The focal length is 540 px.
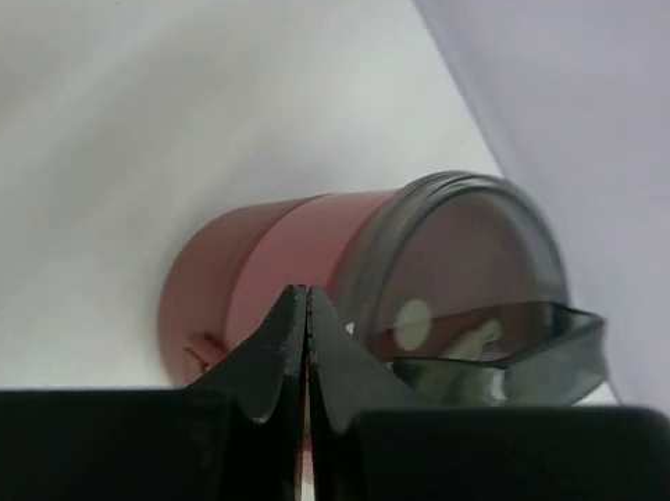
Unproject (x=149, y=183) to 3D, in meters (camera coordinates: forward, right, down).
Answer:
(0.314, -0.110, -0.040)

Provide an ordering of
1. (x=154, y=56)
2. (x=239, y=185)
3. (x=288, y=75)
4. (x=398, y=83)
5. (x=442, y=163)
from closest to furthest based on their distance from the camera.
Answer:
(x=154, y=56), (x=239, y=185), (x=288, y=75), (x=398, y=83), (x=442, y=163)

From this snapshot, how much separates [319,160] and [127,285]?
0.17 m

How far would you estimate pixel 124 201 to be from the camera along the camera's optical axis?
30.4cm

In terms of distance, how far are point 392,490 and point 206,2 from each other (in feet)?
1.19

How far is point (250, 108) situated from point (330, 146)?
71 mm

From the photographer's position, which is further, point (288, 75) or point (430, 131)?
point (430, 131)

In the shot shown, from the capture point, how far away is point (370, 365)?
0.301ft

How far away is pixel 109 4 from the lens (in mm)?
297

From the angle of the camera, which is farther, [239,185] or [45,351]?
[239,185]

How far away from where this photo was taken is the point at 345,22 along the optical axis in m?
0.41

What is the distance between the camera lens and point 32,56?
27.2cm

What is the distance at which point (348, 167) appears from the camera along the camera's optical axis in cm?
41.5

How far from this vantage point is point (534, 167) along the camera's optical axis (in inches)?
21.39

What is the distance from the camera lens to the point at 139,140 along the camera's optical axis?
310 millimetres

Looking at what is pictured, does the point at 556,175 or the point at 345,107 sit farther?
the point at 556,175

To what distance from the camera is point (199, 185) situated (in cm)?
33.5

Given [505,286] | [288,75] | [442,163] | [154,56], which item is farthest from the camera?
[442,163]

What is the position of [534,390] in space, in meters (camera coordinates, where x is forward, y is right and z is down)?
(0.188, 0.067, 0.047)

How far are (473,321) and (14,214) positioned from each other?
0.23m

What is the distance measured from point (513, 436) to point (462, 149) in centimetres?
49.4

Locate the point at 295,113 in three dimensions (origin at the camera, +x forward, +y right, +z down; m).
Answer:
(0.382, -0.029, -0.098)

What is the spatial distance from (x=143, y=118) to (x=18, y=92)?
6.8cm
